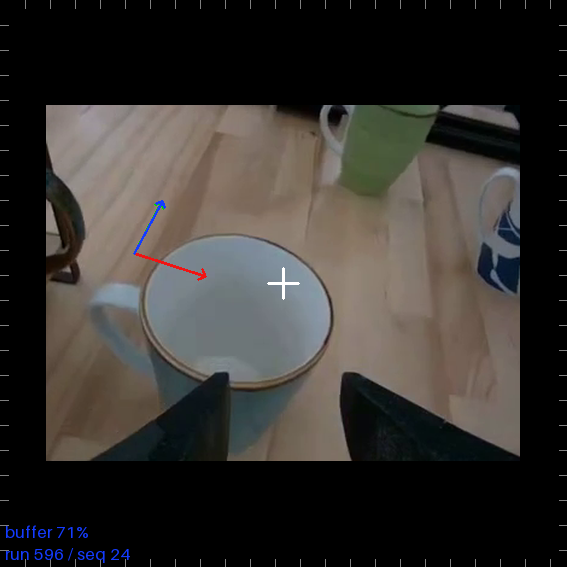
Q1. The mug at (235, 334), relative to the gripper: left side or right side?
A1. Left

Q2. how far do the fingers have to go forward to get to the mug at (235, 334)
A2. 136 mm

